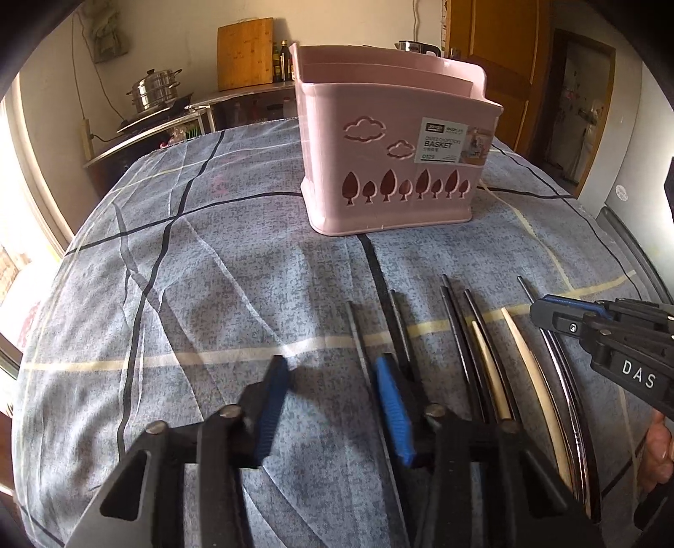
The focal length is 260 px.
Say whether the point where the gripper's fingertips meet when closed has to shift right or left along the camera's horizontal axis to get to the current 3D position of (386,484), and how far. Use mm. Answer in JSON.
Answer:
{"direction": "right", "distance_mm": 23}

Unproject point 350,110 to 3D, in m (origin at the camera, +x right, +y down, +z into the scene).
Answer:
(0.009, -0.104, 0.118)

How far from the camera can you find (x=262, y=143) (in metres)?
0.32

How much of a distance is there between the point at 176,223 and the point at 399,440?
0.781 ft

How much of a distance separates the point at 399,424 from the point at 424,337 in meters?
0.07

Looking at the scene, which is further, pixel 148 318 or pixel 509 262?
pixel 509 262

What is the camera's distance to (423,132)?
0.14 m

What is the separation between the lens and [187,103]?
2.923ft

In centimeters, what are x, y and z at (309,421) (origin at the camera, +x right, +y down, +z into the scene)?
(-1.1, 5.7, 10.7)

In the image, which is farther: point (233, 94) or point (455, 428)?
point (233, 94)

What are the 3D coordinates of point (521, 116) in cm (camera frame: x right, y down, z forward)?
(116.9, -111.2, 99.1)

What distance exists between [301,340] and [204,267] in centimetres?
9.0

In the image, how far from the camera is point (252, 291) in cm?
15.1

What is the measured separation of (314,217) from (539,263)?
7.57 inches

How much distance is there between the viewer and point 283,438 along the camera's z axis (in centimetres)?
10.2

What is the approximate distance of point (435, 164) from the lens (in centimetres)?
15.7

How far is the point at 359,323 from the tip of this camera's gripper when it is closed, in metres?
0.03

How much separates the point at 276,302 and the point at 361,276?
53 millimetres

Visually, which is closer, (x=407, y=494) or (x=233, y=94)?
(x=407, y=494)

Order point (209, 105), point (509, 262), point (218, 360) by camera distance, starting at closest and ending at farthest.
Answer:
point (218, 360) < point (509, 262) < point (209, 105)

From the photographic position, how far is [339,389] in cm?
11.6

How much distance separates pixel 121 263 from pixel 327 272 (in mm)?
187

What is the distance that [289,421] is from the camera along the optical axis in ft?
0.35

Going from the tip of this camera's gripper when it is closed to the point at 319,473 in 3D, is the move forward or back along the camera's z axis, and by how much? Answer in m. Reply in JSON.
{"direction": "back", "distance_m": 0.038}

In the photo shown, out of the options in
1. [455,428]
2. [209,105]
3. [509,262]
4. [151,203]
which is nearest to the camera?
[455,428]

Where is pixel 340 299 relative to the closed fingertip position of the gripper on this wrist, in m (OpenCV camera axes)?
(0.004, -0.033, 0.017)

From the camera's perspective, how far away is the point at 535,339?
12.7cm
